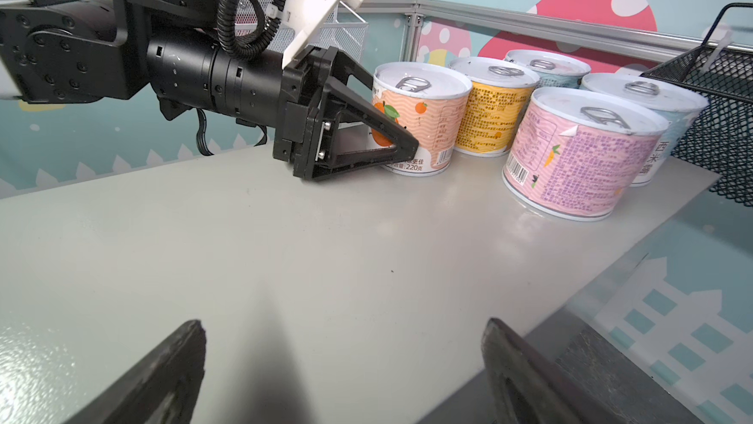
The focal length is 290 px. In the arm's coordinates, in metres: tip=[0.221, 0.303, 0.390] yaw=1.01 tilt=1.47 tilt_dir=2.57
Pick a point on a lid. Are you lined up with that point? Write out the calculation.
Lid: at (593, 109)
Going straight down, the gripper lands at: (334, 388)
Error right in the image ~ 0.169 m
Error up in the image ~ 0.130 m
Image right, in the arm's axes = (cos(yaw), sin(yaw)) = (cos(1.01), sin(1.01)) = (0.532, 0.847)
Image up, in the arm's axes = (-sin(yaw), cos(yaw)) = (-0.847, 0.532)
Move = error right * image right + error up * image up = 0.169 * (0.532, 0.847) + 0.130 * (-0.847, 0.532) = (-0.020, 0.212) m
New position = tip + move = (0.221, 0.303) + (-0.020, 0.212) = (0.201, 0.515) m
Length of the move = sqrt((-0.020)**2 + 0.212**2) = 0.213 m
Lined up (within 0.02 m)? 0.213 >= 0.02, so no
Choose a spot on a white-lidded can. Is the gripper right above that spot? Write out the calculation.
White-lidded can: at (679, 104)
Going straight down, the gripper lands at: (334, 388)
Error right in the image ~ 0.241 m
Error up in the image ~ 0.142 m
Image right, in the arm's axes = (cos(yaw), sin(yaw)) = (cos(1.01), sin(1.01)) = (0.532, 0.847)
Image up, in the arm's axes = (-sin(yaw), cos(yaw)) = (-0.847, 0.532)
Move = error right * image right + error up * image up = 0.241 * (0.532, 0.847) + 0.142 * (-0.847, 0.532) = (0.008, 0.280) m
New position = tip + move = (0.221, 0.303) + (0.008, 0.280) = (0.229, 0.583) m
Length of the move = sqrt(0.008**2 + 0.280**2) = 0.280 m
Lined up (within 0.02 m)? 0.280 >= 0.02, so no
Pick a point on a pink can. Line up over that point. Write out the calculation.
Pink can: at (587, 136)
Going straight down, the gripper lands at: (334, 388)
Error right in the image ~ 0.146 m
Error up in the image ~ 0.101 m
Image right, in the arm's axes = (cos(yaw), sin(yaw)) = (cos(1.01), sin(1.01)) = (0.532, 0.847)
Image up, in the arm's axes = (-sin(yaw), cos(yaw)) = (-0.847, 0.532)
Move = error right * image right + error up * image up = 0.146 * (0.532, 0.847) + 0.101 * (-0.847, 0.532) = (-0.008, 0.177) m
New position = tip + move = (0.221, 0.303) + (-0.008, 0.177) = (0.213, 0.480) m
Length of the move = sqrt((-0.008)**2 + 0.177**2) = 0.177 m
Lined up already (within 0.02 m)? 0.177 >= 0.02, so no
